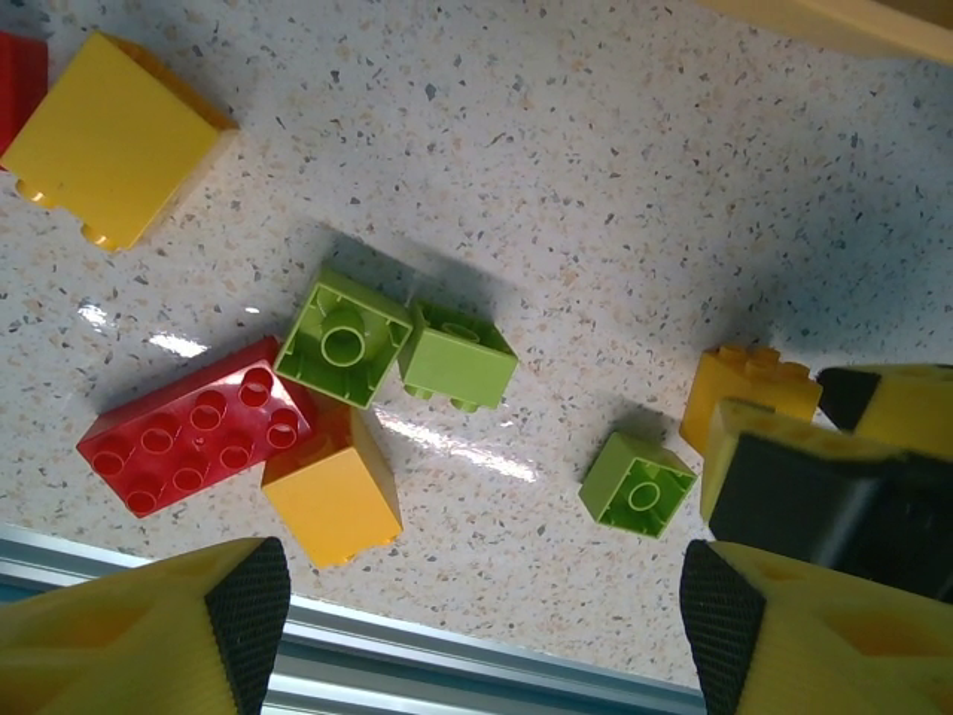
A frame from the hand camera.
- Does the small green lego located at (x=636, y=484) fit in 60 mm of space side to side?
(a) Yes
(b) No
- a
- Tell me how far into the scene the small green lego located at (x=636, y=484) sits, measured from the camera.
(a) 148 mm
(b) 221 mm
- b
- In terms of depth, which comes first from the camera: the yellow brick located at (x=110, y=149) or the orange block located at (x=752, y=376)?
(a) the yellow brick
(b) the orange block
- a
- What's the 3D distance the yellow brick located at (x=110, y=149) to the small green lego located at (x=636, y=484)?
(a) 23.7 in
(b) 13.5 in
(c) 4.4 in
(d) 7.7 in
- d
